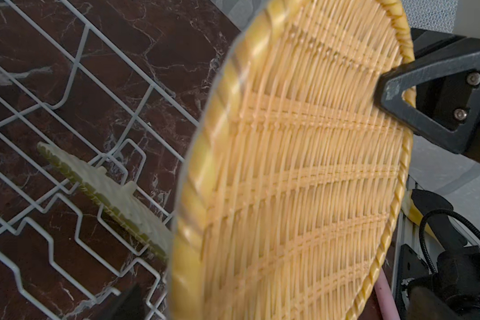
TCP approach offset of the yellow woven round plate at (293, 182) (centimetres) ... 4.3
